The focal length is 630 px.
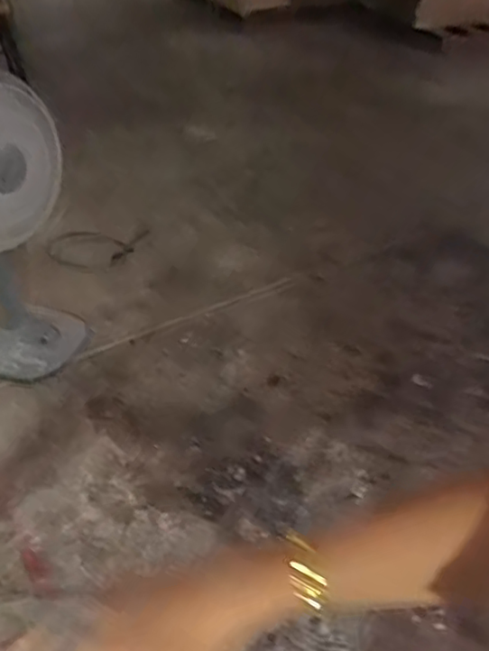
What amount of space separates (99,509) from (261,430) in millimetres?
506

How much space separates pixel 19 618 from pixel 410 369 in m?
1.317

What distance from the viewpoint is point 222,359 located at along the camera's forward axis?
2026 millimetres

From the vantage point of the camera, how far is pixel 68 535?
150.0 cm

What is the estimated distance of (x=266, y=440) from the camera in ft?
5.814

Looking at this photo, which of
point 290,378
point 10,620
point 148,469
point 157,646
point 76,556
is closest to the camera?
point 157,646

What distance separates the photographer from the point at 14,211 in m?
1.677

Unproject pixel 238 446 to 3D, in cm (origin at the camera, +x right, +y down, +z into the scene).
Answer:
(-1.6, 34.3, 175.8)

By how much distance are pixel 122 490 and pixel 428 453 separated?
835mm

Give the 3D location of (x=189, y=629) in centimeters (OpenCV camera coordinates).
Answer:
(-3.2, 17.5, 34.8)

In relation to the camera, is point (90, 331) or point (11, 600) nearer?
point (11, 600)

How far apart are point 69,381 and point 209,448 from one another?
0.513m

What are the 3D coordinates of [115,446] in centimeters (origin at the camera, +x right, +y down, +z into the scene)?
(-36.0, 34.1, 174.3)

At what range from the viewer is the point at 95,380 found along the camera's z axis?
1955 millimetres

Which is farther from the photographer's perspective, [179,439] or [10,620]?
[179,439]

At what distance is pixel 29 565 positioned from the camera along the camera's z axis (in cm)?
143.2

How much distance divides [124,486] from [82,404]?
1.201 ft

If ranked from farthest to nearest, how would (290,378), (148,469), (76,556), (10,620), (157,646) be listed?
(290,378), (148,469), (76,556), (10,620), (157,646)

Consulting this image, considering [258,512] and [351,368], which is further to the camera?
[351,368]

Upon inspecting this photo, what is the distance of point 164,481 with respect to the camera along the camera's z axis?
164.5cm

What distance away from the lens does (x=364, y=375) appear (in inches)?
78.17

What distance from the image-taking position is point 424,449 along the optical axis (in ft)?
5.700

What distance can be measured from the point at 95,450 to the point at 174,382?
1.112 feet
